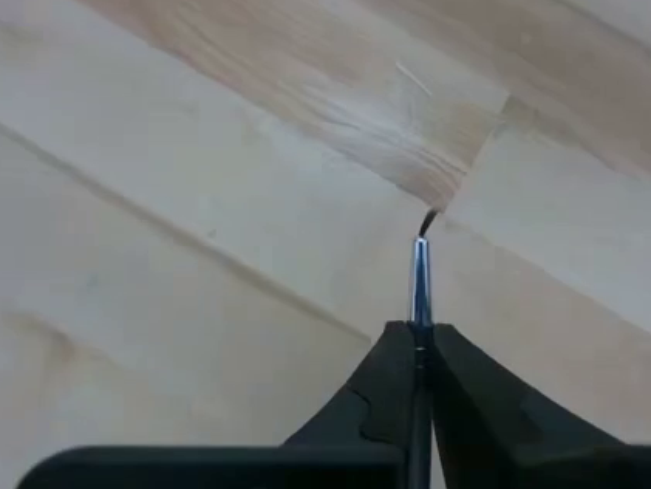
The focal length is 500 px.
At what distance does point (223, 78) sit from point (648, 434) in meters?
0.17

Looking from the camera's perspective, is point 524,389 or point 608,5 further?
point 608,5

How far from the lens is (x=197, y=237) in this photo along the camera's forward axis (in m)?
0.15

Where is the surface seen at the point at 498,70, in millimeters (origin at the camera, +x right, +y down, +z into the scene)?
(53, -53, 150)

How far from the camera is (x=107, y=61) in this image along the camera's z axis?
15.7 centimetres

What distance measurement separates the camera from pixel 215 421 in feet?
0.49

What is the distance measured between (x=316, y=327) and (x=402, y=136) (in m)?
0.06

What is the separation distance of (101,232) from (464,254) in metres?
0.11

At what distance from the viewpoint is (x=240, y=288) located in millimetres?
150

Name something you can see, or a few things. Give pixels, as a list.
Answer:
- thin brush (419, 276)

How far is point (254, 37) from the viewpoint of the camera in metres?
0.15

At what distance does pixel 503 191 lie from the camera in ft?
0.48

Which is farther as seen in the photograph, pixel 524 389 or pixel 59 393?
pixel 59 393

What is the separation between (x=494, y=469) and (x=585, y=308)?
0.10m

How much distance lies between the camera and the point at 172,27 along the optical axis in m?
0.16

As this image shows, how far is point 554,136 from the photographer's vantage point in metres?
0.15

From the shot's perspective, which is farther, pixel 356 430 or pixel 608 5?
pixel 608 5

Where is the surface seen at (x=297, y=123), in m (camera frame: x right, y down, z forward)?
(-0.008, -0.036, 0.152)
